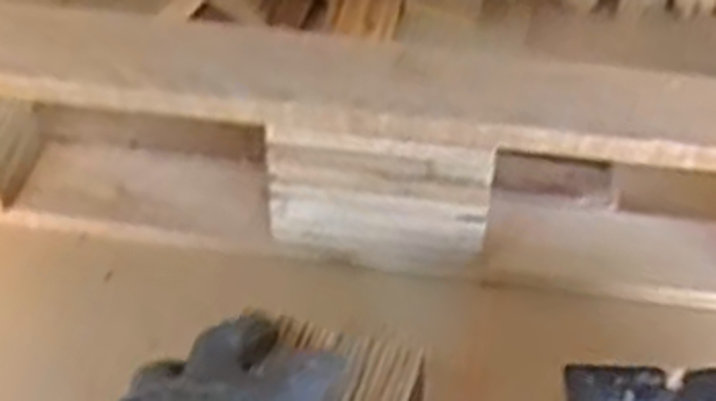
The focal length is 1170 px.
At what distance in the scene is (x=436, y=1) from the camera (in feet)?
2.623

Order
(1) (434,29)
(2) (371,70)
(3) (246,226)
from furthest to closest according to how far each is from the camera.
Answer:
1. (1) (434,29)
2. (3) (246,226)
3. (2) (371,70)

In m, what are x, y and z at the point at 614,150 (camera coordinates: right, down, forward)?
(0.127, -0.025, 0.573)

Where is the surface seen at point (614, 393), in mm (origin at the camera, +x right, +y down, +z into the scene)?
(112, 84, 503)

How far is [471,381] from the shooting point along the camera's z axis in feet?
2.006

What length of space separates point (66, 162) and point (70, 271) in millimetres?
80

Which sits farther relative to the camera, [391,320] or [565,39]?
[565,39]

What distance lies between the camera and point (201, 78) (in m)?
0.607

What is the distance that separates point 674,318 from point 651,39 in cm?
26.4

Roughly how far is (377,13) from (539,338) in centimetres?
27.2

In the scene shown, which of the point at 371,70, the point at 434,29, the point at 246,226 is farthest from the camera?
the point at 434,29

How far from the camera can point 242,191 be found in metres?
0.694

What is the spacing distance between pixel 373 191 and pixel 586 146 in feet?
0.381

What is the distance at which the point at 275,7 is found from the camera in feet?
2.585

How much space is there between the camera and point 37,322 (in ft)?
2.101

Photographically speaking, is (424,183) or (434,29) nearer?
(424,183)

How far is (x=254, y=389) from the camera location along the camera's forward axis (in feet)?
1.507

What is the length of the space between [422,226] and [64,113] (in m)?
0.238

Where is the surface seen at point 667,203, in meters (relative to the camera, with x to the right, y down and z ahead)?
(0.182, 0.002, 0.680)

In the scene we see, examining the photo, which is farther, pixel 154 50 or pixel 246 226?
pixel 246 226

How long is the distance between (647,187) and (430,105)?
0.173 m

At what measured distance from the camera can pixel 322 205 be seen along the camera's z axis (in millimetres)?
632

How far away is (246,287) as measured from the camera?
0.652 meters
